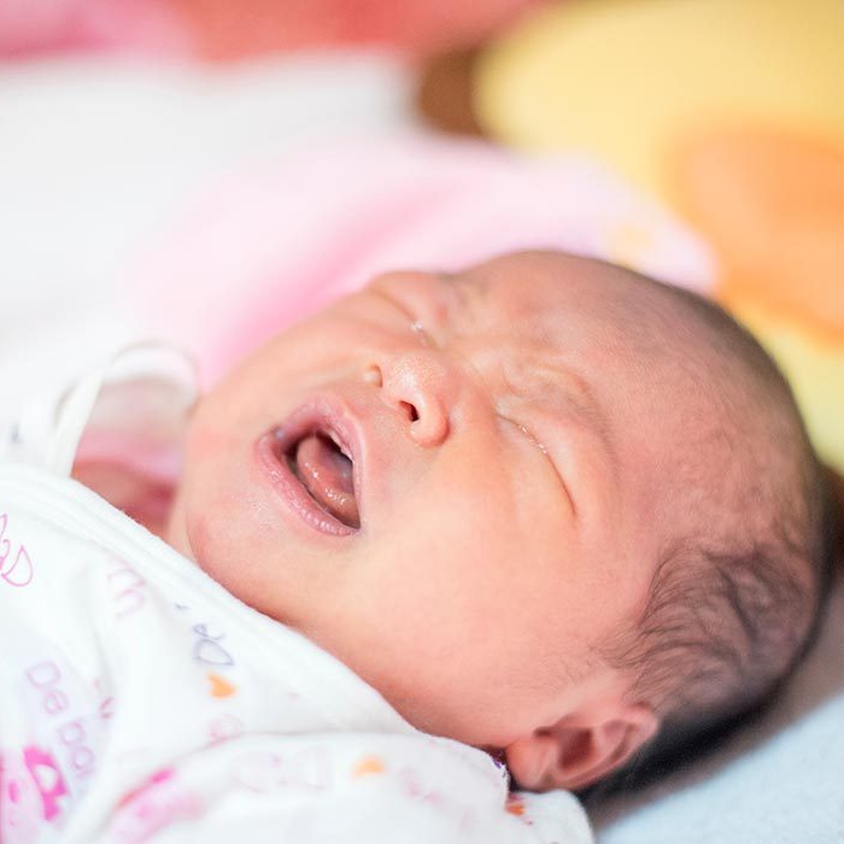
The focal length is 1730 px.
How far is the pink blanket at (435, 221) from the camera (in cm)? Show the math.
Edges: (140, 309), (664, 213)
Physical size ≈ 13.6 cm
Size in pixels = √((664 - 140)² + (309 - 213)²) = 533 px
Distance from the camera = focal length · physical size / size in pixels = 1730 · 13.6 / 533 = 44.1 cm
